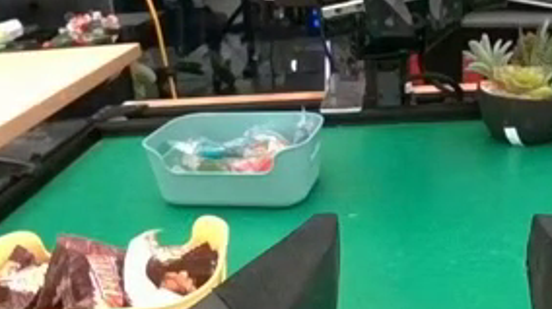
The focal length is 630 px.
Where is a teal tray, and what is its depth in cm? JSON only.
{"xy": [271, 189], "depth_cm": 54.4}
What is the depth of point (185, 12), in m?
3.44
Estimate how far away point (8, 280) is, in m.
0.35
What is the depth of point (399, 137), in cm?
70.8
